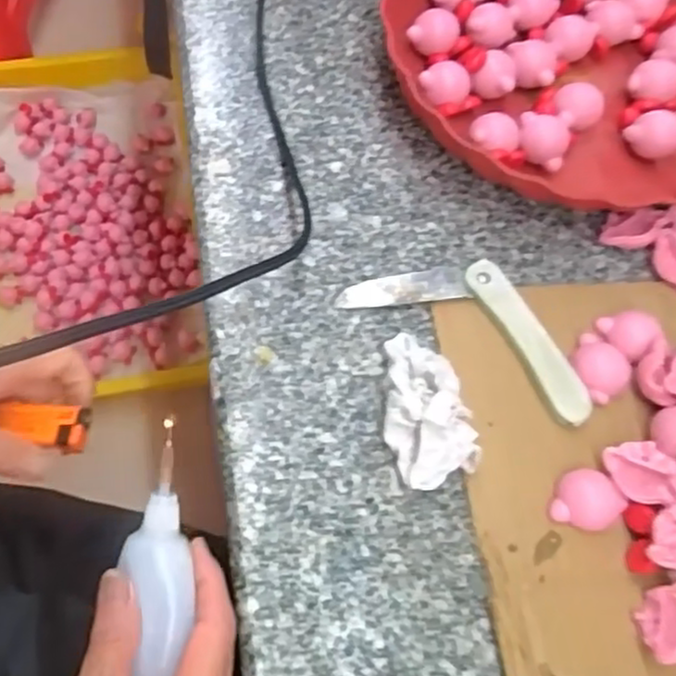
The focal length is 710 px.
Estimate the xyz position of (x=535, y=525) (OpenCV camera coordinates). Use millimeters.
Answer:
(93, 88, 372)

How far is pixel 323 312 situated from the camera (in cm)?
39.6

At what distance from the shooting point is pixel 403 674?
346 mm

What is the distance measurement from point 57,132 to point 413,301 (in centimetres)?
102.0

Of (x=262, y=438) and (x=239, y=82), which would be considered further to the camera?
(x=239, y=82)

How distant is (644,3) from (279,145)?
266mm

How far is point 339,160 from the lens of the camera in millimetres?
430

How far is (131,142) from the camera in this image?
1.230m

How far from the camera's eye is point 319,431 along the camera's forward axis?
37.4 cm

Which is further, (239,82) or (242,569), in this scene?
(239,82)

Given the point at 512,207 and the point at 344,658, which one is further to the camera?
the point at 512,207

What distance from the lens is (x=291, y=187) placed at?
1.368ft

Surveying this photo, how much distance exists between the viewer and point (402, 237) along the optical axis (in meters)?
0.420

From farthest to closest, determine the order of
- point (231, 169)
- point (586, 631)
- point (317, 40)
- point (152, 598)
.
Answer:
1. point (317, 40)
2. point (231, 169)
3. point (586, 631)
4. point (152, 598)

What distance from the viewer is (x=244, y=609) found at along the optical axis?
1.120 ft

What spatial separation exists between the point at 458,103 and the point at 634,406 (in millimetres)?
198

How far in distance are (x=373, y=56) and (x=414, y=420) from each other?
0.248 m

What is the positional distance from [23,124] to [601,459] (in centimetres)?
114.6

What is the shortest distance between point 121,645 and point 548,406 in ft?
0.770

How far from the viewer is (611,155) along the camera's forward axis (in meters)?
0.466

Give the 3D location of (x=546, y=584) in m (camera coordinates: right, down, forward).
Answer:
(0.095, 0.113, 0.365)

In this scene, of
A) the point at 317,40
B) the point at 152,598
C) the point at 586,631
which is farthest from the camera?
the point at 317,40

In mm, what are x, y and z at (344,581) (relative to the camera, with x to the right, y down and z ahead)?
(1, 112, 354)
